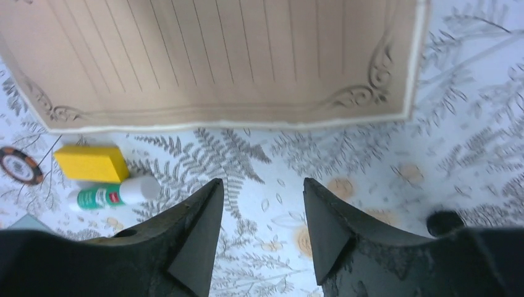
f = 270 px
How wide is the glue stick, for grasping purposes in cm?

1.7 cm

Looking at the small yellow rectangular block, how wide is it in cm?

2.7 cm

Whats the length of the small yellow rectangular block
Measure in cm.

5.2 cm

